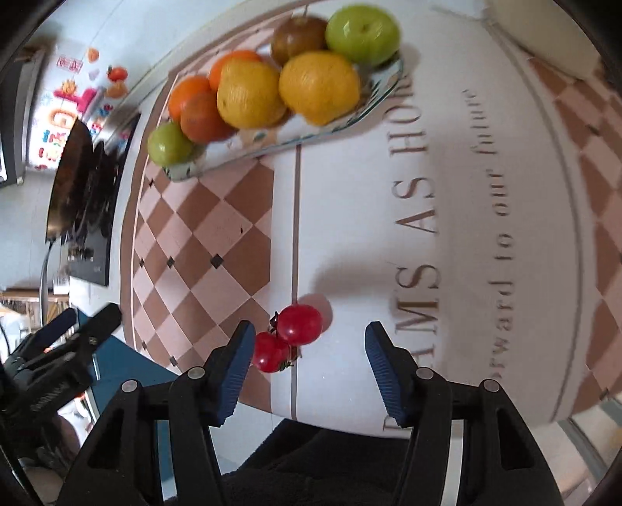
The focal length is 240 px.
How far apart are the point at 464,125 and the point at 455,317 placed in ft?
0.46

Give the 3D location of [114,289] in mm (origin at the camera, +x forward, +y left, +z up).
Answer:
(336, 363, -46)

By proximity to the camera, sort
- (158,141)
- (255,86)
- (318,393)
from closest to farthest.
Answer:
(255,86) < (318,393) < (158,141)

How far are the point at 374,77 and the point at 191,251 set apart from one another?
0.24m

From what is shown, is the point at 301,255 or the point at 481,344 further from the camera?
the point at 301,255

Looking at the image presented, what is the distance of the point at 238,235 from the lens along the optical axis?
0.21 m

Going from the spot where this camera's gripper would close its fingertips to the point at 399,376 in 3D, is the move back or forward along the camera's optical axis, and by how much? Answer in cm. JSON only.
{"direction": "back", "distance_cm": 5.7}

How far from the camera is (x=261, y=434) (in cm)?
109.7

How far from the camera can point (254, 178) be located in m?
0.20

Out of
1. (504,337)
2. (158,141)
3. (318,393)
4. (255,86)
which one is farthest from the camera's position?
(158,141)

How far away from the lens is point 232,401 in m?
0.07

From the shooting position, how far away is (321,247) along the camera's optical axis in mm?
172

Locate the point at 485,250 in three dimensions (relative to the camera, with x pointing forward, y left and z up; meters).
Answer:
(0.124, -0.114, 0.009)

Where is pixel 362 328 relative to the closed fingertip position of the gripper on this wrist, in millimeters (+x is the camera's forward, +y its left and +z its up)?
(27, -35, -7)

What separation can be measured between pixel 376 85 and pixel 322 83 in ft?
0.18

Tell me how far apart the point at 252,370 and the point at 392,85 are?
0.25 m

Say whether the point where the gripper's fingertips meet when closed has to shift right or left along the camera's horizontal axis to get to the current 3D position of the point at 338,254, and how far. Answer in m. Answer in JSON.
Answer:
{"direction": "right", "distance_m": 0.019}

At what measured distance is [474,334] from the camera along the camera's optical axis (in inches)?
4.89

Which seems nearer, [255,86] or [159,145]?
[255,86]

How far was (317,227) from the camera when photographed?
175mm

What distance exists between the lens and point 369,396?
15.0cm

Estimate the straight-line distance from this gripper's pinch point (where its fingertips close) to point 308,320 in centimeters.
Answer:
2.3

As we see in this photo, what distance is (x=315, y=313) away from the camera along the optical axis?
157mm

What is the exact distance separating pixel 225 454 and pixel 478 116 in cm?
197.8

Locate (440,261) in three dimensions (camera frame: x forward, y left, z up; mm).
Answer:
(138, -84, 2)

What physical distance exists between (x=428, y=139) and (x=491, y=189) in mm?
58
